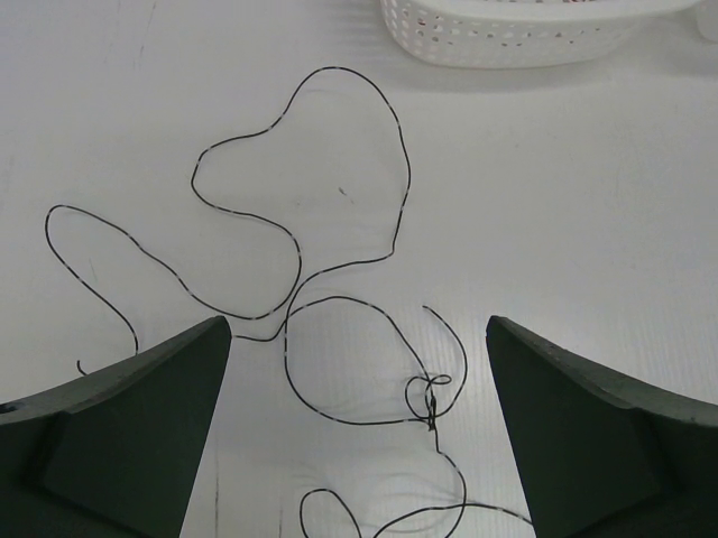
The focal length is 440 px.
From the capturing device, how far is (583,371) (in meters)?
0.09

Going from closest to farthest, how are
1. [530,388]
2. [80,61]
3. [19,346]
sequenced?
[530,388] → [19,346] → [80,61]

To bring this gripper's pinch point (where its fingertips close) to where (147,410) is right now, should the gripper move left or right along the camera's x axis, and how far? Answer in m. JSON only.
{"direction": "left", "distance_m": 0.041}

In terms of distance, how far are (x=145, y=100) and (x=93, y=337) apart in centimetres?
18.5

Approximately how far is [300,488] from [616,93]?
1.225 feet

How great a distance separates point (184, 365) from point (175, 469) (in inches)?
0.99

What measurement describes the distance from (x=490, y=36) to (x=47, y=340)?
1.189 feet

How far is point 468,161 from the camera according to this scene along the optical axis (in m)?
0.32

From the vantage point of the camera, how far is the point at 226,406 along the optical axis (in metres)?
0.30

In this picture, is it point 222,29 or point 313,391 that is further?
point 222,29

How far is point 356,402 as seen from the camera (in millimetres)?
297

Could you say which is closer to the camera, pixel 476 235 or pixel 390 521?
pixel 390 521

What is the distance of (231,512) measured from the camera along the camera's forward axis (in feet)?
0.95

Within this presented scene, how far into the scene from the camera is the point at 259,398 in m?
0.30

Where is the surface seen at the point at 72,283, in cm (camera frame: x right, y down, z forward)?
(-19.4, 0.1, 31.8)

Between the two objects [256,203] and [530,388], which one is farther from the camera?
[256,203]

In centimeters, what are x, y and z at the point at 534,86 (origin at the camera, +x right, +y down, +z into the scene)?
(14.9, -15.1, 33.2)

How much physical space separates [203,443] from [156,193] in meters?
0.25

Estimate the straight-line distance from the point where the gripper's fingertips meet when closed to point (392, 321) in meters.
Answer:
0.16

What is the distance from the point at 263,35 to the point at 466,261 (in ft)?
0.79

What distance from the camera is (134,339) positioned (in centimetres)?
30.9

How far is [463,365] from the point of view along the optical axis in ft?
0.98

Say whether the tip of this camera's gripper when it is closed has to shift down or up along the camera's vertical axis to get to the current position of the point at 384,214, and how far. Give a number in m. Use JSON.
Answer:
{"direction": "up", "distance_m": 0.066}

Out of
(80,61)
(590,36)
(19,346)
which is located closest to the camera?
(590,36)

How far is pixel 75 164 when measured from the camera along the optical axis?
334mm

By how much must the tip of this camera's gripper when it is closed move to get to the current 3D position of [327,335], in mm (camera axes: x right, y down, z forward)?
(-10, 20, 156)

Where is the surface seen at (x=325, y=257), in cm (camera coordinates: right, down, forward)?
(-1.3, -1.7, 31.5)
